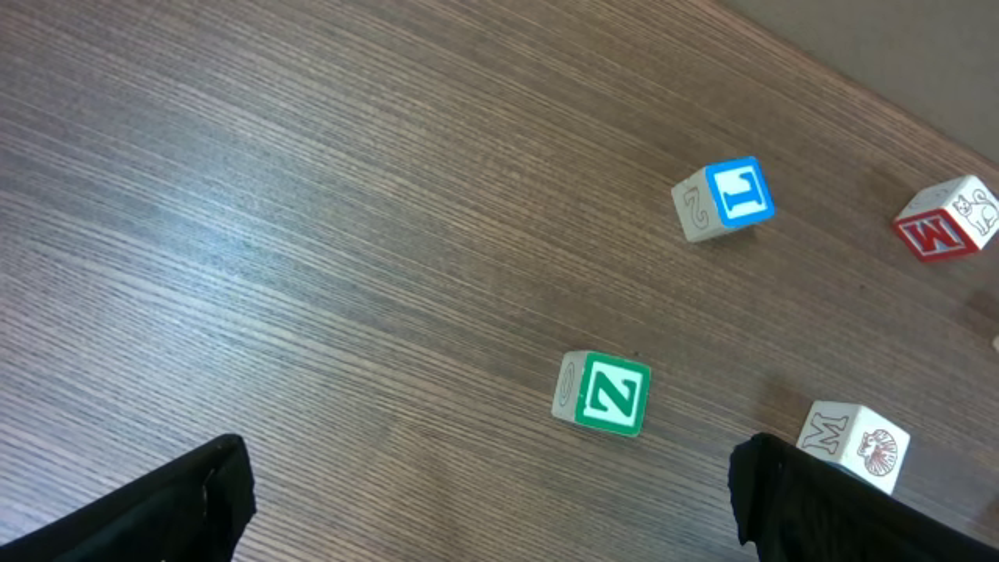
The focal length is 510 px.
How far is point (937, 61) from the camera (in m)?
0.320
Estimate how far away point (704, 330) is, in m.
0.257
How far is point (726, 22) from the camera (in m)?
0.295
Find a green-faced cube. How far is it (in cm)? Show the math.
Position in the image: (601, 391)
Opposite edges: (557, 381), (645, 402)
Apparent span = sqrt((645 - 557)^2 + (402 - 381)^2) = 90 px
Actual span: about 3.9 cm
Depth = focal length * actual span / apparent span = 510 * 3.9 / 90 = 22.1 cm
